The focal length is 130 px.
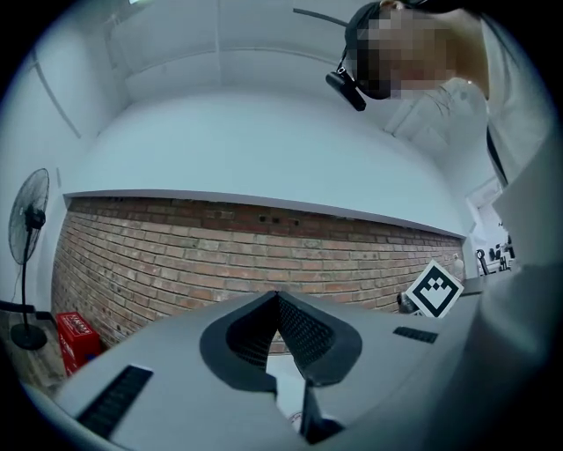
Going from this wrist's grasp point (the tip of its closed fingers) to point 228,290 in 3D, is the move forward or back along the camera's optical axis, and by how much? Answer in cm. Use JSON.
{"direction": "forward", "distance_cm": 47.3}

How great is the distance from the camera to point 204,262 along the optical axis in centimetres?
61.1

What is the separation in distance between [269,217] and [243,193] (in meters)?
0.210

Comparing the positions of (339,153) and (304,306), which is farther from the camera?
(339,153)

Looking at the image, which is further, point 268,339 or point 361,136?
point 361,136

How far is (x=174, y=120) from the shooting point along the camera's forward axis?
0.786 metres

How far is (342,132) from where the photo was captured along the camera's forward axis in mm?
1034

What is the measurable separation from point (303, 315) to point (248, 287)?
609 mm

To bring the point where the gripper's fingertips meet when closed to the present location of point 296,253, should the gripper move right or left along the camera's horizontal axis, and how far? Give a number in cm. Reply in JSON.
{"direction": "right", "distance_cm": 7.7}

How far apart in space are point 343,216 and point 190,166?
955 mm

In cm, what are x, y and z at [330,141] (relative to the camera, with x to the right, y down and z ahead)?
(39.4, -67.3, 92.5)

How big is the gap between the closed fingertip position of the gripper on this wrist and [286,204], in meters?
0.607

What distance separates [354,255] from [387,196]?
522 millimetres

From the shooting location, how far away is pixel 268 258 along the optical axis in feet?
2.207

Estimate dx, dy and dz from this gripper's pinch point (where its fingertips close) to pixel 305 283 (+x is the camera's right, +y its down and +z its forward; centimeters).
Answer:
(12.0, 25.0, 54.4)

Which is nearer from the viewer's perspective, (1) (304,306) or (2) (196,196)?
(1) (304,306)

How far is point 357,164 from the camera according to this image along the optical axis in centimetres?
88.1

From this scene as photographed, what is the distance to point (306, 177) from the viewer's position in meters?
0.728

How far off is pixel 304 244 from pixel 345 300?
40.2 centimetres

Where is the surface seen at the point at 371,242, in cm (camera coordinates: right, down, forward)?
(62.8, 12.2, 81.3)

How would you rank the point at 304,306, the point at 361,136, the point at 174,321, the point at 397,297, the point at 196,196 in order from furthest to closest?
the point at 361,136, the point at 397,297, the point at 196,196, the point at 304,306, the point at 174,321

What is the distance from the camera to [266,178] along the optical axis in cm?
67.9

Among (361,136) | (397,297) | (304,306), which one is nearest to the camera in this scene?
(304,306)

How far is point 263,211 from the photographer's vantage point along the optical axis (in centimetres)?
76.4

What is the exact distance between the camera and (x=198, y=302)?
20.96 inches

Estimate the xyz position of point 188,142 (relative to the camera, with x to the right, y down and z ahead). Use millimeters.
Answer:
(-625, -561, 703)

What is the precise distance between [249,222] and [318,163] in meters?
0.569
